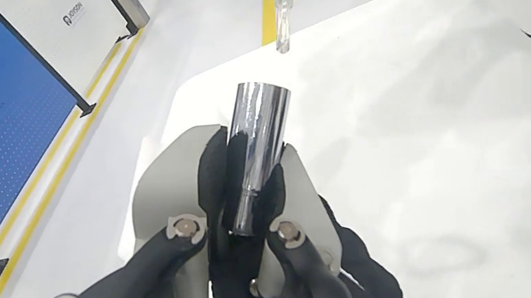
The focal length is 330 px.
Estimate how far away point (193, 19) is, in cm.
315.4
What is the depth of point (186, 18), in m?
3.300
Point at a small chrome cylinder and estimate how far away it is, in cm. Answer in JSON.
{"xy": [255, 144], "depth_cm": 10.8}
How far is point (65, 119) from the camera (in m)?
2.711
